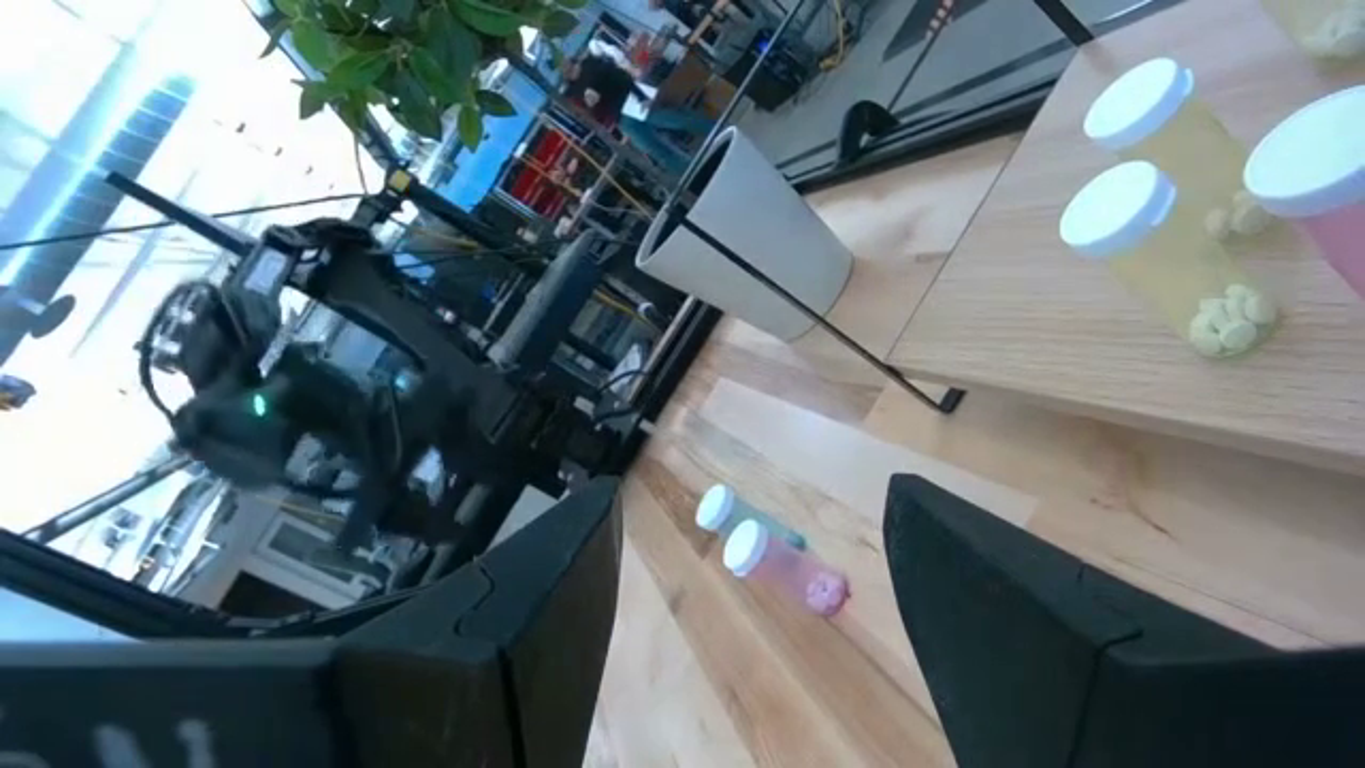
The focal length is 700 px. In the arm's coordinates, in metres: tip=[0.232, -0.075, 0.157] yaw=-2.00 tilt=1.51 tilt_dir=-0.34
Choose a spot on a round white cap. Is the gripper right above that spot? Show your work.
Round white cap: pixel (1116, 212)
Where the gripper would land: below the picture
Error right in the picture ≈ 0.080 m
Error up in the picture ≈ 0.093 m
Picture right, in the arm's axes = (cos(yaw), sin(yaw)) = (cos(-2.00), sin(-2.00)) = (-0.416, -0.909)
Picture up, in the arm's axes = (-sin(yaw), cos(yaw)) = (0.909, -0.416)
Move = error right × picture right + error up × picture up = 0.080 × (-0.416, -0.909) + 0.093 × (0.909, -0.416) = (0.051, -0.111) m
Target = tip + move = (0.232, -0.075) + (0.051, -0.111) = (0.283, -0.186) m
Distance to move = √(0.051² + (-0.111)²) = 0.122 m
Lined up (within 0.02 m)? 0.122 ≥ 0.02, so no
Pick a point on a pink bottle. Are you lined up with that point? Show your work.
Pink bottle: pixel (764, 557)
Where the gripper would land: below the picture
Error right in the picture ≈ -0.113 m
Error up in the picture ≈ 0.172 m
Picture right, in the arm's axes = (cos(yaw), sin(yaw)) = (cos(-2.00), sin(-2.00)) = (-0.416, -0.909)
Picture up, in the arm's axes = (-sin(yaw), cos(yaw)) = (0.909, -0.416)
Move = error right × picture right + error up × picture up = -0.113 × (-0.416, -0.909) + 0.172 × (0.909, -0.416) = (0.203, 0.031) m
Target = tip + move = (0.232, -0.075) + (0.203, 0.031) = (0.435, -0.044) m
Distance to move = √(0.203² + 0.031²) = 0.205 m
Lined up (within 0.02 m)? 0.205 ≥ 0.02, so no
